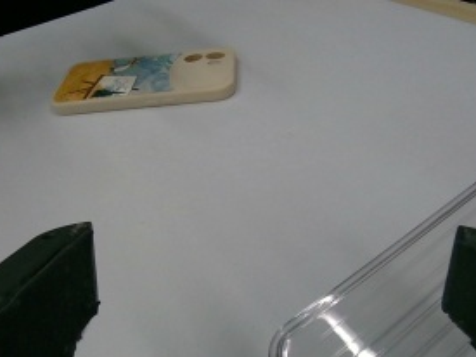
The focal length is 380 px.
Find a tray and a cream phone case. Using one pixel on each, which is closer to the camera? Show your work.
Tray: pixel (373, 356), depth ≈ 16.7 cm
Cream phone case: pixel (192, 77), depth ≈ 33.6 cm
Comparison: 16.7 < 33.6
Answer: tray
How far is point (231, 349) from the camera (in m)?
0.178
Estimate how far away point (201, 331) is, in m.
0.186
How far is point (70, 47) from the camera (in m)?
0.441
